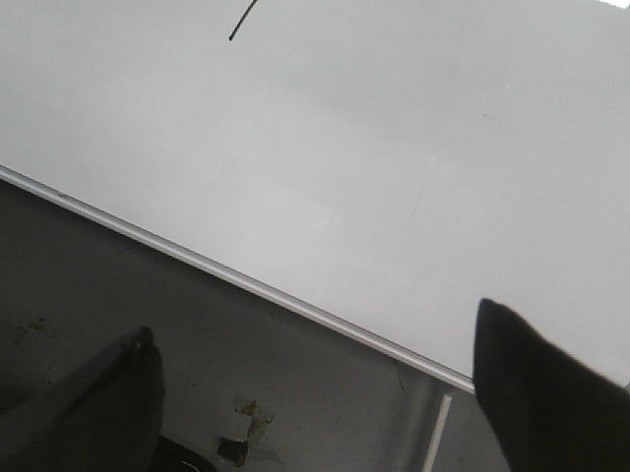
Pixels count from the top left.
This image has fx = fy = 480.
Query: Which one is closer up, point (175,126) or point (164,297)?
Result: Point (175,126).
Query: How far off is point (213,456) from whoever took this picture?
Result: 97.6 centimetres.
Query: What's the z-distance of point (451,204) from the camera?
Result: 40.7 centimetres.
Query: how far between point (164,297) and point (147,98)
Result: 64.4 centimetres.
